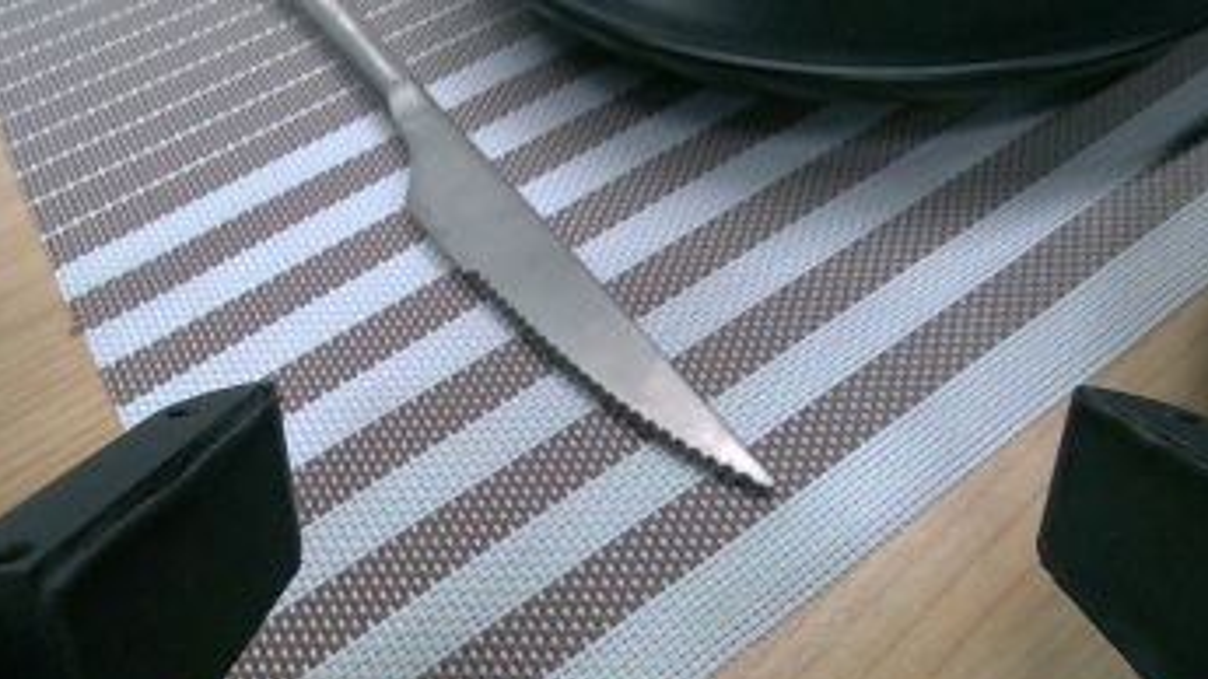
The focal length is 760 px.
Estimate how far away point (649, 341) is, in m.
0.139
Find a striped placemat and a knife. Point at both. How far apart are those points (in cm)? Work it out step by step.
Striped placemat: at (884, 264), depth ≈ 14.8 cm
Knife: at (477, 218), depth ≈ 15.6 cm
Gap across the image ≈ 8.2 cm
Depth gap = 15.6 - 14.8 = 0.8 cm
Total distance = √(gap across the image² + depth gap²) = √(8.2² + 0.8²) = 8.2 cm
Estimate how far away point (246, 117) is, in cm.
18.5
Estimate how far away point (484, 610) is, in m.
0.120
